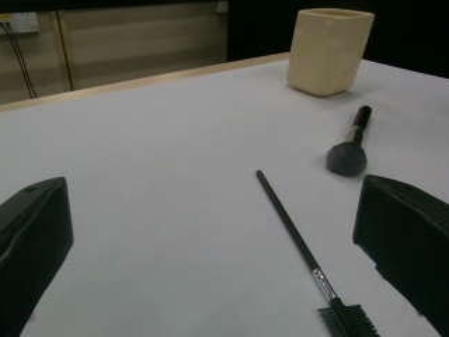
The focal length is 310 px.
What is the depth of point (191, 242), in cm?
21.5
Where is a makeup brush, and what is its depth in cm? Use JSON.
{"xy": [347, 156], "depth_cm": 27.5}
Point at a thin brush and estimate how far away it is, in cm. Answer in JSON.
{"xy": [348, 323], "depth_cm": 16.2}
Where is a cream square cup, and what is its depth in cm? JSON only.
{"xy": [331, 30], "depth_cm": 39.4}
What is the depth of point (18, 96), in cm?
136.5
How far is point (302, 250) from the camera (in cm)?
20.7
